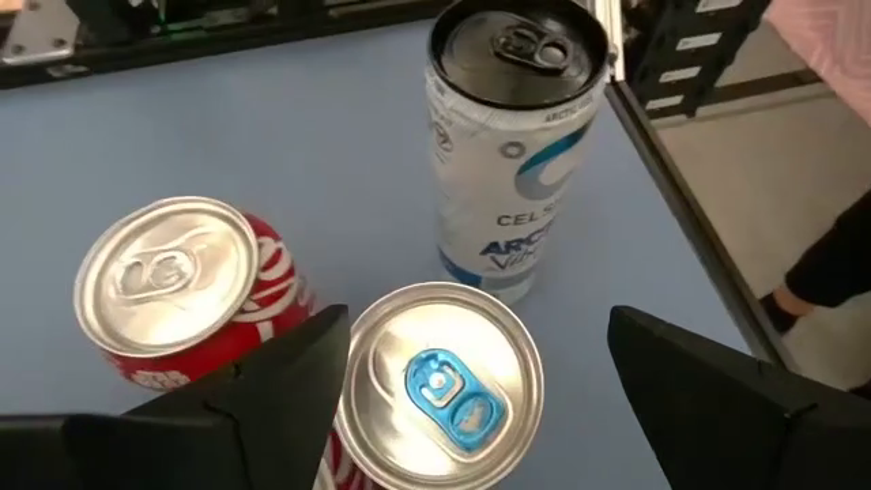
Operator: how far is the hand from the red Coca-Cola can at 178,291 at the finger tips
Report lengths in inches. A rough figure will do. Answer in a sentence.
Robot: The red Coca-Cola can at 178,291 is 4 inches away.
Operator: You're trying to reach the white can at 511,142. Move left or right? Tell me briefly.
Robot: Right for the white can at 511,142.
Operator: Robot self-check: advance 2.9 inches in gripper direction; still short of the white can at 511,142?
Robot: no
Operator: Am I, at my fingertips, closer than 0.3 inches to the slim blue-tabbed can at 438,377?
Robot: no
Operator: Which one, up or down in the camera frame, makes the tool point straight at the white can at 511,142? Answer in a sentence.
Robot: Nudge it up.
